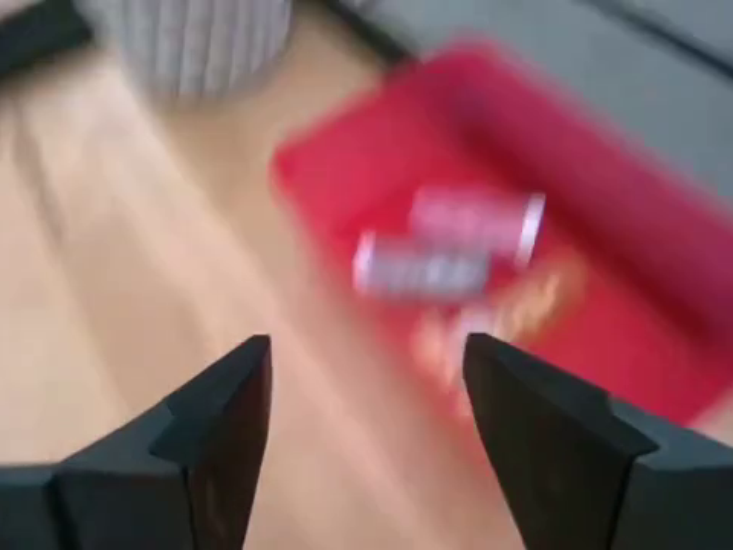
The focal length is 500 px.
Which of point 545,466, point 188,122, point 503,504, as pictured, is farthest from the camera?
point 188,122

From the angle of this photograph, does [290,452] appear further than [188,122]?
No

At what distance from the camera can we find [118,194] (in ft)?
0.962

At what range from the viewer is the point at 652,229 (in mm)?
225

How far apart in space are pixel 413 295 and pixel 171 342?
125mm

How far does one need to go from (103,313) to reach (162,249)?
1.86 inches

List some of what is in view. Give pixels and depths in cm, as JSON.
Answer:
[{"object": "orange bottle", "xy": [509, 320], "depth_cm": 23.1}]

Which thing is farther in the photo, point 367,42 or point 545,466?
point 367,42

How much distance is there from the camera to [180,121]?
31.8cm

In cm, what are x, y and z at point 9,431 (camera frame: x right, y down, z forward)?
(-17.7, 7.8, 23.0)

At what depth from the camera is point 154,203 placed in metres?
0.288

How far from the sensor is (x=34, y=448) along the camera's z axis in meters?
0.225

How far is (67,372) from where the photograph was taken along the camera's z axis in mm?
242

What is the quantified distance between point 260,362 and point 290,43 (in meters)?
0.313

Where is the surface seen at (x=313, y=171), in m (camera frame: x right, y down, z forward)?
(-0.025, -0.048, 0.231)

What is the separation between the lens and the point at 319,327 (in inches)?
9.66

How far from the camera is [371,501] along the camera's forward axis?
0.208 meters
